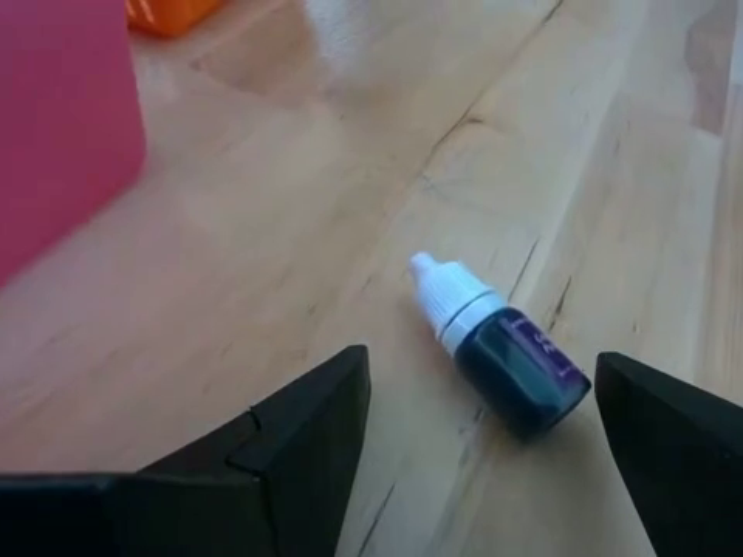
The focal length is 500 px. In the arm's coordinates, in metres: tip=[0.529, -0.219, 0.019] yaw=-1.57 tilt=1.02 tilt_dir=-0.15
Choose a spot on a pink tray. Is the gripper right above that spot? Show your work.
Pink tray: at (16, 141)
Spot straight below the gripper: (484, 370)
Gap right in the picture ≈ -0.098 m
Gap up in the picture ≈ 0.029 m
Picture right, in the arm's axes = (cos(yaw), sin(yaw)) = (cos(-1.57), sin(-1.57)) = (0.001, -1.000)
Picture up, in the arm's axes = (-sin(yaw), cos(yaw)) = (1.000, 0.001)
Move = gap right × picture right + gap up × picture up = -0.098 × (0.001, -1.000) + 0.029 × (1.000, 0.001) = (0.029, 0.098) m
New position = tip + move = (0.529, -0.219) + (0.029, 0.098) = (0.558, -0.121) m
Distance to move = √(0.029² + 0.098²) = 0.102 m
Lined up (within 0.02 m)? 0.102 ≥ 0.02, so no
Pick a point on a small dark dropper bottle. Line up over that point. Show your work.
Small dark dropper bottle: at (499, 344)
Spot straight below the gripper: (484, 370)
Gap right in the picture ≈ 0.000 m
Gap up in the picture ≈ 0.002 m
Picture right, in the arm's axes = (cos(yaw), sin(yaw)) = (cos(-1.57), sin(-1.57)) = (0.001, -1.000)
Picture up, in the arm's axes = (-sin(yaw), cos(yaw)) = (1.000, 0.001)
Move = gap right × picture right + gap up × picture up = 0.000 × (0.001, -1.000) + 0.002 × (1.000, 0.001) = (0.002, 0.000) m
New position = tip + move = (0.529, -0.219) + (0.002, 0.000) = (0.531, -0.219) m
Distance to move = √(0.002² + 0.000²) = 0.002 m
Already lined up (within 0.02 m)? 0.002 < 0.02, so yes
